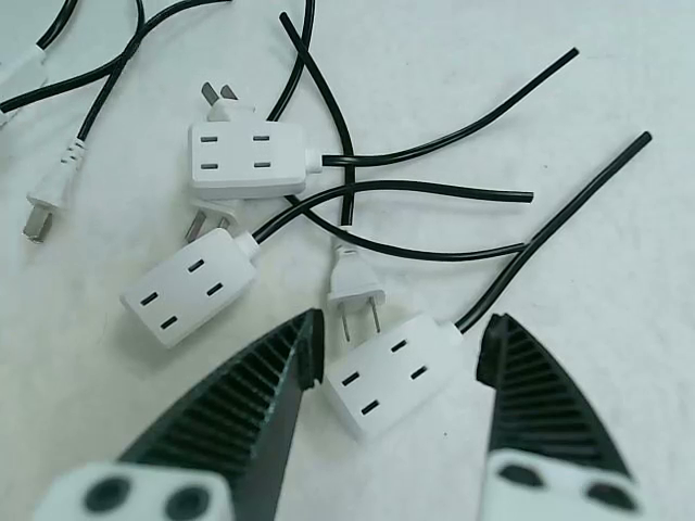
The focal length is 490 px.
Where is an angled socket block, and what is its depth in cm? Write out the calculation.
Location: (393, 375)
Edge pixels: (337, 412), (456, 329)
Size in pixels = √((456 - 337)² + (412 - 329)²) = 145 px
Physical size ≈ 5.7 cm
Depth = focal length · physical size / size in pixels = 490 · 5.7 / 145 = 19.3 cm
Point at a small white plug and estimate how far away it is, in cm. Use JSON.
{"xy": [354, 283], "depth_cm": 20.4}
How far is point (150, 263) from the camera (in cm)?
22.7
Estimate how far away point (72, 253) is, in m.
0.23
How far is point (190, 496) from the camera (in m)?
0.07
